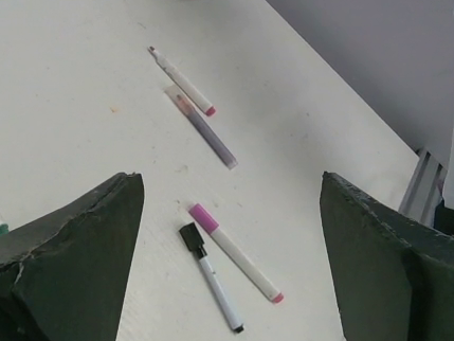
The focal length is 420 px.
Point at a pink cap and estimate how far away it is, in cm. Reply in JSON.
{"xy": [199, 213], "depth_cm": 40.2}
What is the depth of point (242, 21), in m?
0.659
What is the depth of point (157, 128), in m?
0.445
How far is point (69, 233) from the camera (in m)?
0.089
